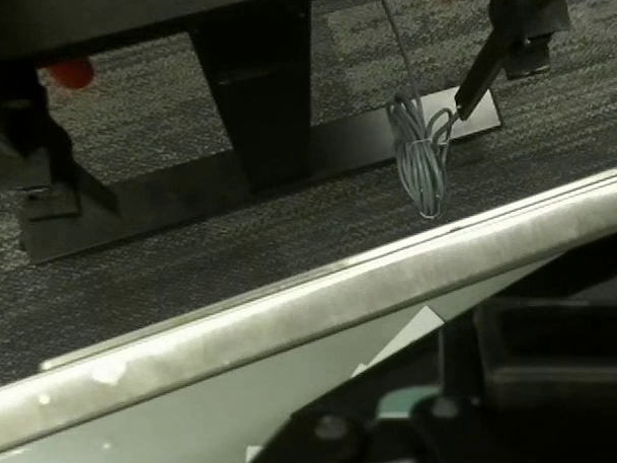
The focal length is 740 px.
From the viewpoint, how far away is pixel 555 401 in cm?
11.9

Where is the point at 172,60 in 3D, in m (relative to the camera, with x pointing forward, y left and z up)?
(1.059, 0.176, 0.229)

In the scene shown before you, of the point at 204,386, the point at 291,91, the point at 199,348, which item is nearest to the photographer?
the point at 199,348

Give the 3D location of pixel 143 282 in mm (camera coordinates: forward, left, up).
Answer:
(1014, 209, -67)

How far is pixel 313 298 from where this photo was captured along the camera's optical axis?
227mm

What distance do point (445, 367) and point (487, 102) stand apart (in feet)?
3.11

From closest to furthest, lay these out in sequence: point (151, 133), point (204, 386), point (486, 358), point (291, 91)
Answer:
1. point (486, 358)
2. point (204, 386)
3. point (291, 91)
4. point (151, 133)

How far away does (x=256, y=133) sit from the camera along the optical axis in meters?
0.72

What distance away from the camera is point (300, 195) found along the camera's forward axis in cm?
102.5

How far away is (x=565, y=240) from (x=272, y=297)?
0.312 ft

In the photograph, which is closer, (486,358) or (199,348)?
(486,358)

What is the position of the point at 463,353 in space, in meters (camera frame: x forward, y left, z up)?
(0.146, -0.031, -0.024)

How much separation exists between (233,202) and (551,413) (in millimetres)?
874

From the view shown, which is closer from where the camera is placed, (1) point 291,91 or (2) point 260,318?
(2) point 260,318

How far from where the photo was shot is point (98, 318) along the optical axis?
1010 millimetres

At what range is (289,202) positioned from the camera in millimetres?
1024

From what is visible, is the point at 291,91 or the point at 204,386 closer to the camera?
the point at 204,386

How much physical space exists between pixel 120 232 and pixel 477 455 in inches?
35.81

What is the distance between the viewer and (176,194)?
98.2 centimetres

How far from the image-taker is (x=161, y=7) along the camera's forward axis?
0.951 ft

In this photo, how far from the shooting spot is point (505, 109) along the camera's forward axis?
1.05 m

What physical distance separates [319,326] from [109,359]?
60mm

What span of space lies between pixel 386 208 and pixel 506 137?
0.673 feet
